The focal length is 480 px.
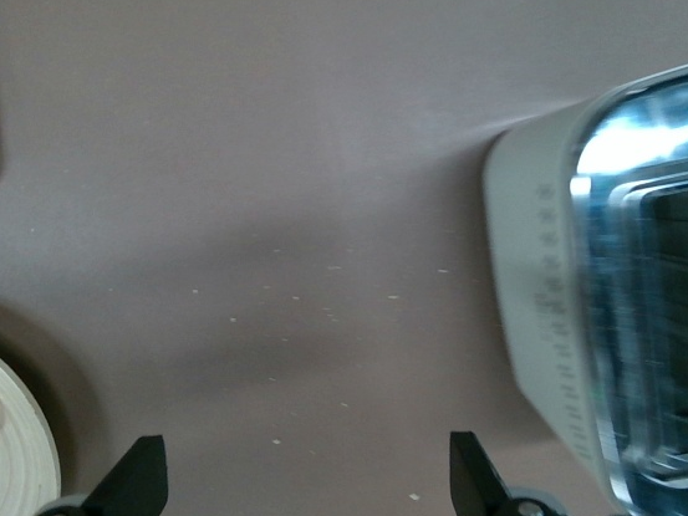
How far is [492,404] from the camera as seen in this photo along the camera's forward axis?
0.43 m

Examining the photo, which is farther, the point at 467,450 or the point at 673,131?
the point at 673,131

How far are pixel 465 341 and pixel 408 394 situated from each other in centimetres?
7.1

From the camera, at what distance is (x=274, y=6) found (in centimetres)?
39.1

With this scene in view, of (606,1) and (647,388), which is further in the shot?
(606,1)

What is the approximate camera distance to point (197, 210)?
1.366 feet

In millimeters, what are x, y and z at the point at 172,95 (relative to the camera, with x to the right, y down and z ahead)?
(-144, -136, 403)

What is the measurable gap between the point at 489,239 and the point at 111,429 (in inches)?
15.37

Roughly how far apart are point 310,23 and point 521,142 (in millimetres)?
199

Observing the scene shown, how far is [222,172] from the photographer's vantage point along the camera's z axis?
41.1 centimetres

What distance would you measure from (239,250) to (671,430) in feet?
1.08

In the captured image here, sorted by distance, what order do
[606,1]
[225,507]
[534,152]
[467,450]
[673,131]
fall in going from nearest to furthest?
[467,450] → [673,131] → [534,152] → [606,1] → [225,507]

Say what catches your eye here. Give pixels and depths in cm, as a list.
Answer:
- silver toaster (617, 289): 23.6 cm

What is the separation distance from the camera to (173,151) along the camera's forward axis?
40.9 cm

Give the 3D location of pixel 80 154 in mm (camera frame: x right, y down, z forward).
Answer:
(-227, -89, 412)

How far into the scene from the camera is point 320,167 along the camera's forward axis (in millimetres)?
408

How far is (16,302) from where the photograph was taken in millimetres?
433

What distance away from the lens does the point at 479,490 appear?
11.4 cm
